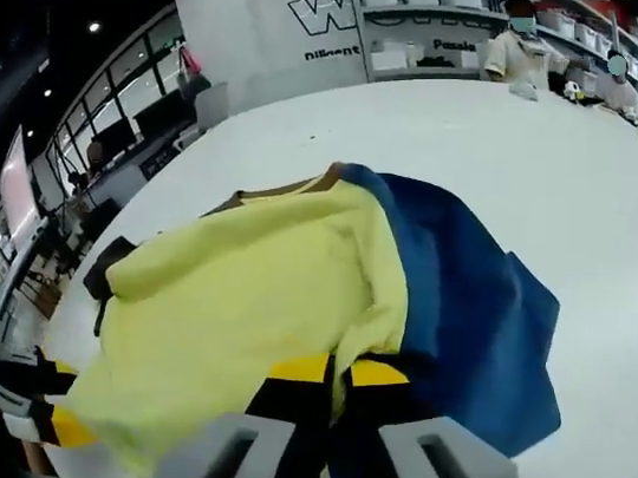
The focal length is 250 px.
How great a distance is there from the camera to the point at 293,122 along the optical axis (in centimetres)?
52.7

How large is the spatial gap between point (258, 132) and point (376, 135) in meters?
0.317

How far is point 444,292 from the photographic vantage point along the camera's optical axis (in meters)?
0.117

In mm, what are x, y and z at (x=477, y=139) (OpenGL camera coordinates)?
(222, 142, -280)

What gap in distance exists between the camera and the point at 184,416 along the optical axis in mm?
99

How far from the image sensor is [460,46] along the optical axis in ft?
5.483

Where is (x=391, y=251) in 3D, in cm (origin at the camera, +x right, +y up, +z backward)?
(4.2, -0.8, -14.0)

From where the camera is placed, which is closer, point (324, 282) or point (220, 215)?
point (324, 282)

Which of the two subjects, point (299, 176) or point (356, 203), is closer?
point (356, 203)

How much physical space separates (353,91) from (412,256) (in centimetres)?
75.8

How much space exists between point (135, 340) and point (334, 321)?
0.166m

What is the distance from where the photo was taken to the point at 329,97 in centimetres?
69.6

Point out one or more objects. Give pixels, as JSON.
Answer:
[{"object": "person", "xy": [520, 47]}]

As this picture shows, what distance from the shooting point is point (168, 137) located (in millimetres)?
1815

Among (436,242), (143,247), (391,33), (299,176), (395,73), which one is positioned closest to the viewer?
(436,242)

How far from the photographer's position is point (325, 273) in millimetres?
164

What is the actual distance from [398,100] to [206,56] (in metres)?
2.361

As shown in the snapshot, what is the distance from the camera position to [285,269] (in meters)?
0.177
